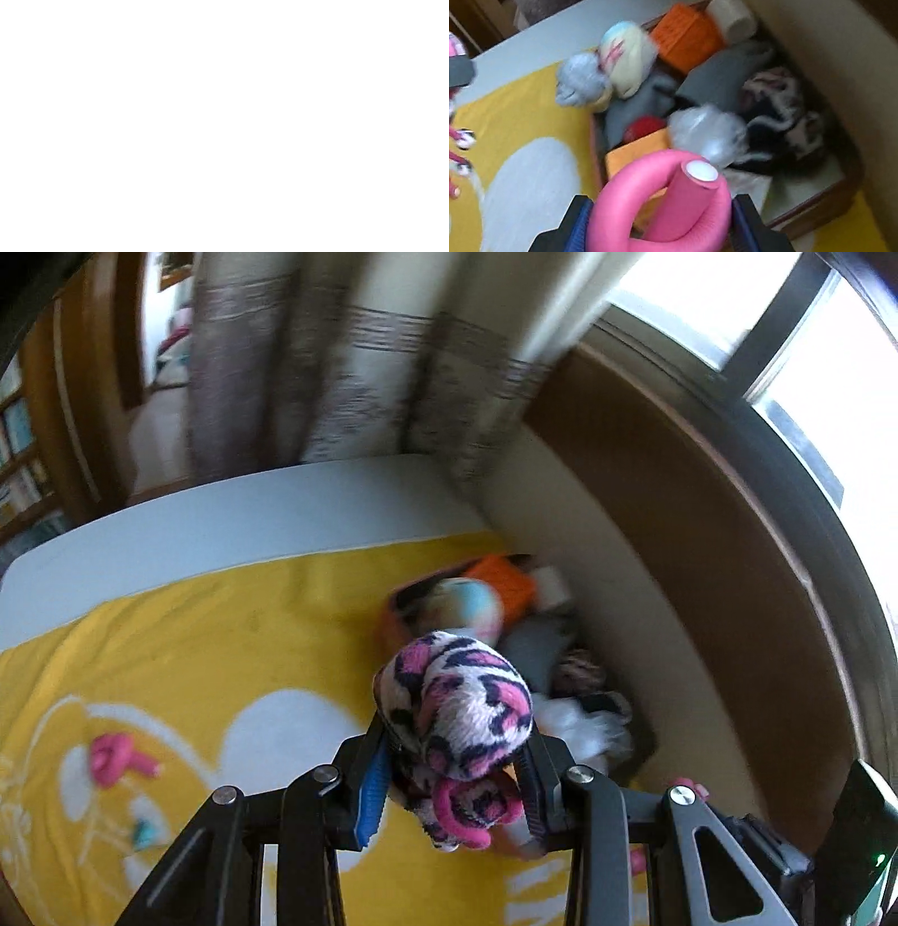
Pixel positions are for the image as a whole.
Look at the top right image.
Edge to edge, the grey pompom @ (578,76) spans 4.5 cm.
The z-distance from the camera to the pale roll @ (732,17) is 28.7 cm.
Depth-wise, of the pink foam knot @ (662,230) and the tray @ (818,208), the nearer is the pink foam knot.
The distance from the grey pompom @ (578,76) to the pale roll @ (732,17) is 14.6 cm.
